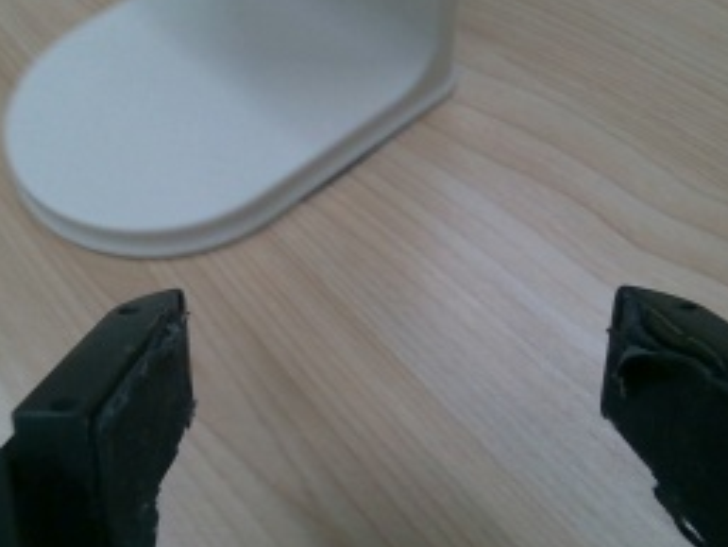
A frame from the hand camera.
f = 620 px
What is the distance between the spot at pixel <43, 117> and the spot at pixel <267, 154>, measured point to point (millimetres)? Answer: About 71 mm.
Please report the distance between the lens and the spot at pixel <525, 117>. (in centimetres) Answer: About 18.9 cm.
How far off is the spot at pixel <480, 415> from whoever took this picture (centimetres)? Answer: About 14.1 cm.
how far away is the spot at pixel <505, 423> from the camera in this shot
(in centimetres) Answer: About 14.0 cm.
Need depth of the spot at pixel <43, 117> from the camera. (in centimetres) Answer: About 17.9 cm.
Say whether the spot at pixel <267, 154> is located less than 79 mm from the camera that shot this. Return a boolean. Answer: False
